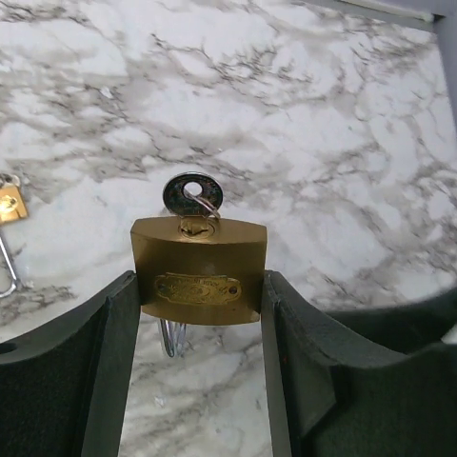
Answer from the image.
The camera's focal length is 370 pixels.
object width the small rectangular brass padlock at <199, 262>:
5cm
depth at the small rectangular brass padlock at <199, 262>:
13cm
